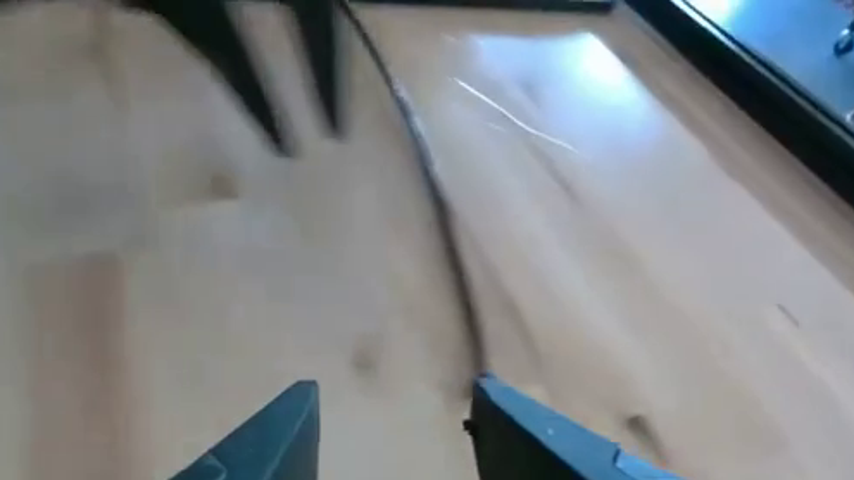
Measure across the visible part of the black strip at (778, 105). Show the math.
True size ≈ 3.0 cm
Opposite edges: (761, 125), (795, 87)
Size in the image = √((795 - 761)² + (125 - 87)²) = 51 px
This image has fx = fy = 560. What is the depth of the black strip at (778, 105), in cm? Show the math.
Distance from the camera = focal length × true size / size in the image = 560 × 3.0 / 51 = 32.9 cm
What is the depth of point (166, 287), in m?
0.208
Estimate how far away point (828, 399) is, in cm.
22.3
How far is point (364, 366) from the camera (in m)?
0.201
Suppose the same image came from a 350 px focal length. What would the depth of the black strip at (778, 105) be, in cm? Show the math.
Distance from the camera = focal length × true size / size in the image = 350 × 3.0 / 51 = 20.6 cm
